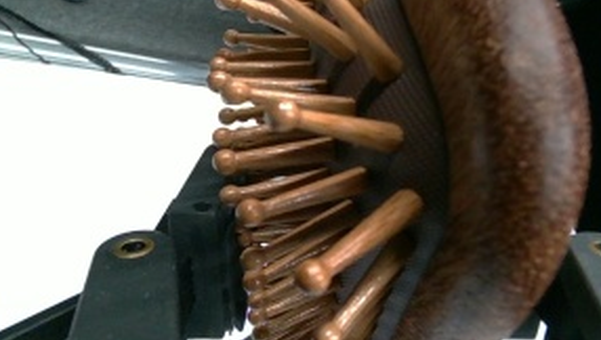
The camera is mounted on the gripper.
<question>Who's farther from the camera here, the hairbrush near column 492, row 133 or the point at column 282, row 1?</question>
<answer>The point at column 282, row 1</answer>
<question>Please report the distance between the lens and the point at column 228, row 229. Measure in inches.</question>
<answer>3.4 in</answer>
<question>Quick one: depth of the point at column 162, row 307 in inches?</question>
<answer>2.5 in</answer>
